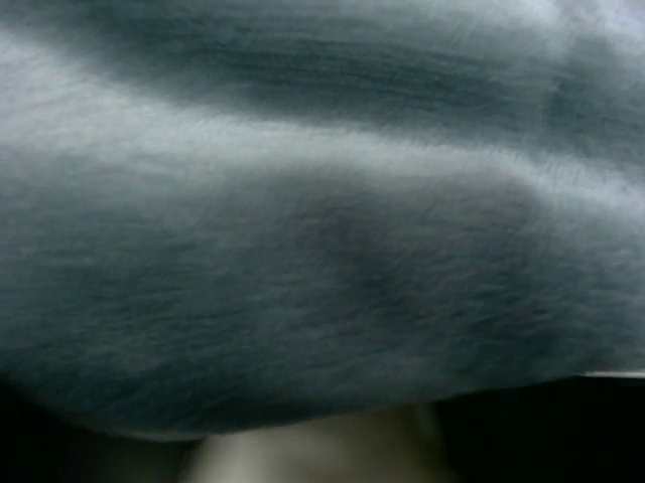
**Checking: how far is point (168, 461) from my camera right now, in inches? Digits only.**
2.2

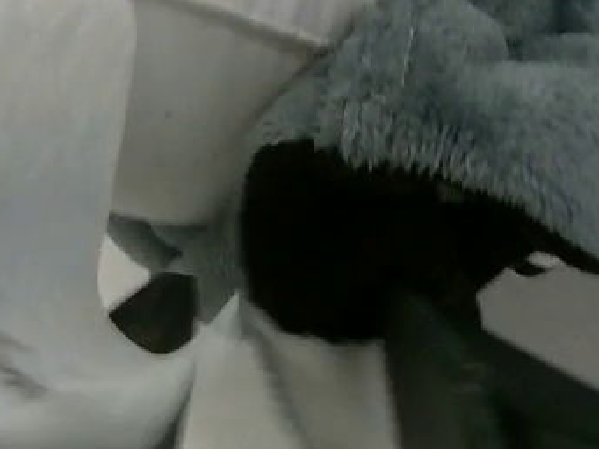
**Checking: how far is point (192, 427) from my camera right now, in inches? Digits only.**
18.1

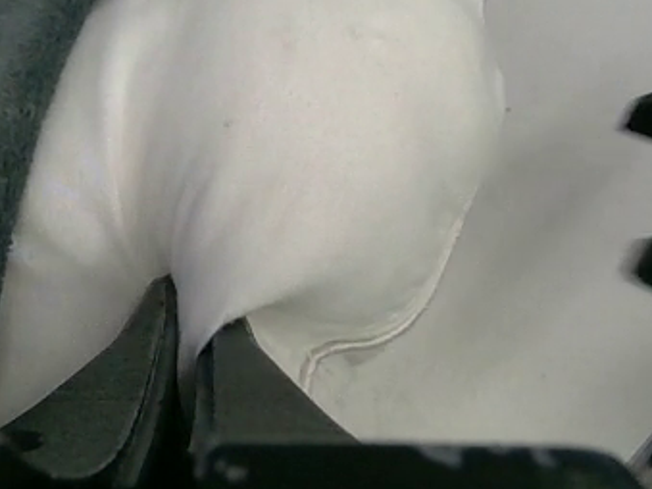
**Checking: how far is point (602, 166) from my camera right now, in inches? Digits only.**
25.1

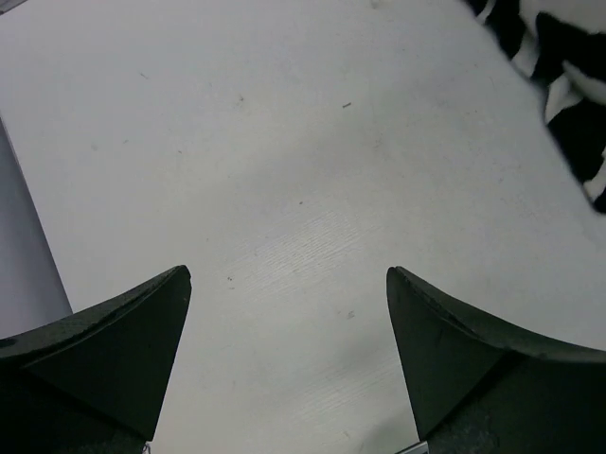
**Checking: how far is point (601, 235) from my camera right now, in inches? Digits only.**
14.3

